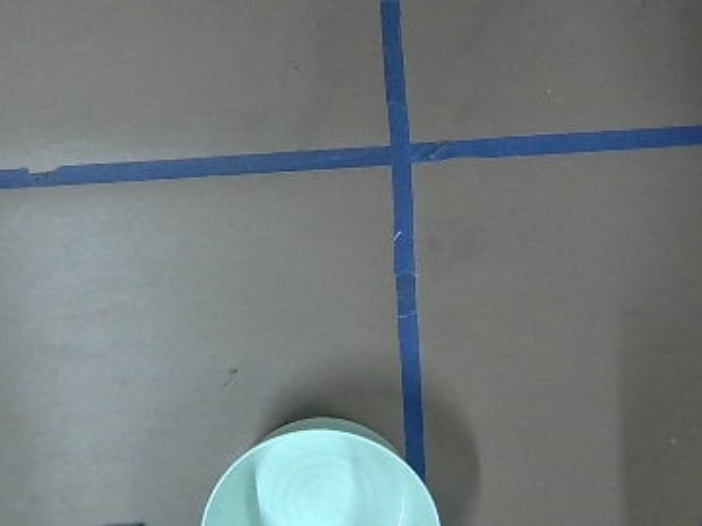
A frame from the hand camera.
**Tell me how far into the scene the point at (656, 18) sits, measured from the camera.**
Around 17.3 inches.

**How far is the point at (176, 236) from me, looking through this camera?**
Approximately 18.3 inches.

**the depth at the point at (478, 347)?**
The point at (478, 347) sits about 18.7 inches away.

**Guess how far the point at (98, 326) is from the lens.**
18.8 inches or so.

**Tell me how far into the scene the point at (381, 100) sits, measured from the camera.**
Estimated at 17.7 inches.

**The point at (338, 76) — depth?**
The camera is 17.6 inches from the point at (338, 76).

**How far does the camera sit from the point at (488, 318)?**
18.6 inches from the camera.

